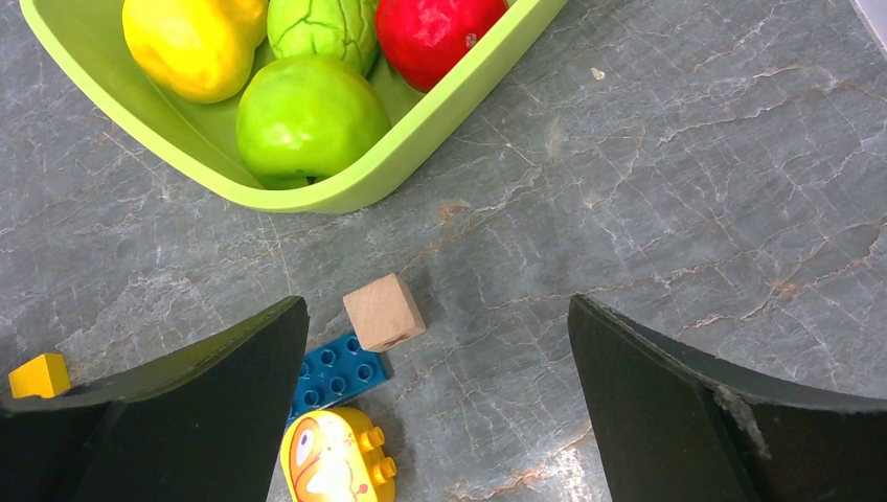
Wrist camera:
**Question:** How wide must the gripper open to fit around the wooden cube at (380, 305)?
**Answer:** 3.3 cm

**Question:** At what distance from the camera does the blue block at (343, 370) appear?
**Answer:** 24.3 cm

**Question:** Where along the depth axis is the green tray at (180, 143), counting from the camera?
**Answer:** 22.8 cm

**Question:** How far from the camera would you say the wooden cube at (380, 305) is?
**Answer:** 22.8 cm

